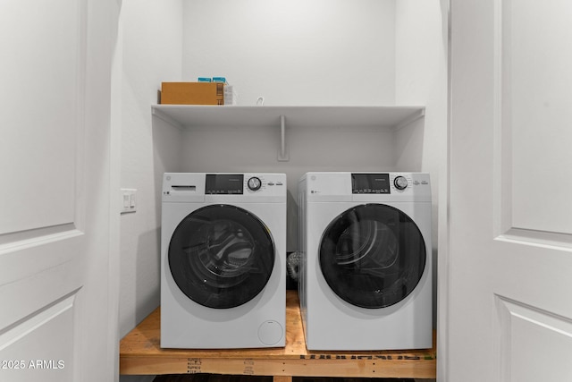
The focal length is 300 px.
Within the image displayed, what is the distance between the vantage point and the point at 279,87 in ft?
7.14

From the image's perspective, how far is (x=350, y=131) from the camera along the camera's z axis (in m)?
2.17

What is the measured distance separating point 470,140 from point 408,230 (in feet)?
1.58

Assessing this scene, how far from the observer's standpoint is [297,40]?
2.18 meters

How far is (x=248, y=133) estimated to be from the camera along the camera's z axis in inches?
85.5

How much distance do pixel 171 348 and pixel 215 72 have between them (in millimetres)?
1789

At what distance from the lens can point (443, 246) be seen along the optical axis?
1223 mm

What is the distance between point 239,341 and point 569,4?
5.24 ft

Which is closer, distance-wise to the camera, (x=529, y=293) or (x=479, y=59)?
(x=529, y=293)

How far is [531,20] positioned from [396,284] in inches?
41.7

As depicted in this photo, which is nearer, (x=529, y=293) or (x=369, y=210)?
(x=529, y=293)

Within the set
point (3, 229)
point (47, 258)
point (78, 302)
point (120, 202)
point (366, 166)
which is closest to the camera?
point (3, 229)

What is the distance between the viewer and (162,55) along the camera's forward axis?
6.00 feet

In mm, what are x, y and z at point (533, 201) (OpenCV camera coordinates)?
(696, 30, 836)

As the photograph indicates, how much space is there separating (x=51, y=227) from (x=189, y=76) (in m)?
1.60

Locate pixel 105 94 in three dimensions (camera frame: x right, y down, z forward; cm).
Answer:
(-69, -37, 114)

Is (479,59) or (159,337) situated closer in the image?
(479,59)

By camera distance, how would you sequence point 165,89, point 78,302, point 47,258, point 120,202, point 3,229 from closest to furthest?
point 3,229
point 47,258
point 78,302
point 120,202
point 165,89

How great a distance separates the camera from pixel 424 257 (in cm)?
136

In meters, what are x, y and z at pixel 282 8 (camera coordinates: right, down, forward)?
(-0.02, -1.34, 2.17)

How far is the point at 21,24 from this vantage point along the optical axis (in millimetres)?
765

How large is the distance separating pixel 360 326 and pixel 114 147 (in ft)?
4.30

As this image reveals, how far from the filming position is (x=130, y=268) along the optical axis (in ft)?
4.78
